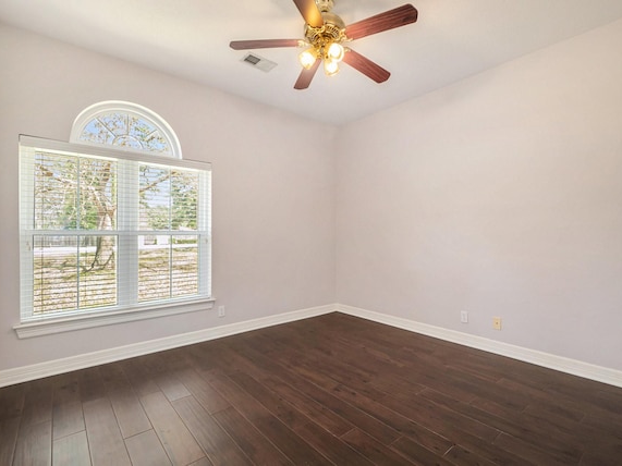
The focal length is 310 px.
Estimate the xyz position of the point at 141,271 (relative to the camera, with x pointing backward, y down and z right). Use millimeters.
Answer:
(-3130, 380, -1666)

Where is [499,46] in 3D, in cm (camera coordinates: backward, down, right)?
(-266, -163, 164)

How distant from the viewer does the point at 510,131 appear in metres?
2.93

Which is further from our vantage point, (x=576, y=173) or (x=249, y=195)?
(x=249, y=195)

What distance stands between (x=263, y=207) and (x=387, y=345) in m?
2.18

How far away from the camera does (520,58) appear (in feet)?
9.30

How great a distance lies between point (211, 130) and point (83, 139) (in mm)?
1187

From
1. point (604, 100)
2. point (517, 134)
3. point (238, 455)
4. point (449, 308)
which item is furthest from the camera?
point (449, 308)

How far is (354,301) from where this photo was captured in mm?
4516

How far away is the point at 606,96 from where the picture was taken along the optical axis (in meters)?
2.41

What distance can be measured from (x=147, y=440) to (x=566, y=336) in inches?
128

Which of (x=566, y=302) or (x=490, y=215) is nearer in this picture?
(x=566, y=302)

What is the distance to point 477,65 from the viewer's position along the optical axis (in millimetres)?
2982

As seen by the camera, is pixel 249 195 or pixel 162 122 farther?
pixel 249 195

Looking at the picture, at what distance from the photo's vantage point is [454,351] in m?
3.11

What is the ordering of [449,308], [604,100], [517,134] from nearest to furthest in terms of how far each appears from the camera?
[604,100], [517,134], [449,308]

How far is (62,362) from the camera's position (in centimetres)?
270

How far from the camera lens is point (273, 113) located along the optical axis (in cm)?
403

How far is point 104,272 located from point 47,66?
1.78 meters

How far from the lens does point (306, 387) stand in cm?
243

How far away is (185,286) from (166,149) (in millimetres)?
1459

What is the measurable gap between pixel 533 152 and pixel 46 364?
4578 millimetres

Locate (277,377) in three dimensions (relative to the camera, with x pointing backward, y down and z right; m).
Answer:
(-2.60, 1.20, -0.28)
